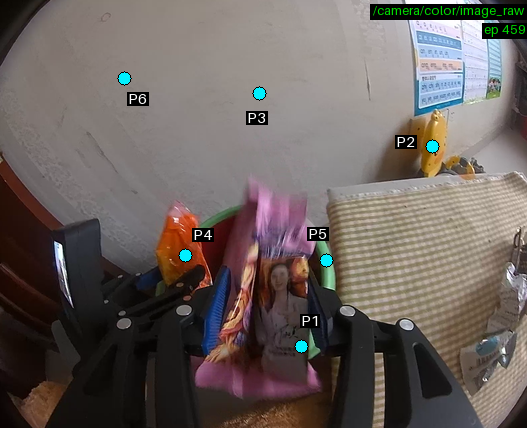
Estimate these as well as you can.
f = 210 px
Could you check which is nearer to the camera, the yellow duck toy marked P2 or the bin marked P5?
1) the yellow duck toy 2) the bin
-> 2)
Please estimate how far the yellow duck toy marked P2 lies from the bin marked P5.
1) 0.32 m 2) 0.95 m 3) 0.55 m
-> 3)
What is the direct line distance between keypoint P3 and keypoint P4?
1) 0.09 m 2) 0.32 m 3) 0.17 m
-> 2)
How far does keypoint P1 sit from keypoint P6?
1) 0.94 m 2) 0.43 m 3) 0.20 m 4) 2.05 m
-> 2)
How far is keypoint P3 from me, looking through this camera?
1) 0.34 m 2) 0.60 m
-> 1)
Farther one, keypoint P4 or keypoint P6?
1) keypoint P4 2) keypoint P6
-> 2)
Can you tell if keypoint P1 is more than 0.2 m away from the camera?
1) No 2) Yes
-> 1)
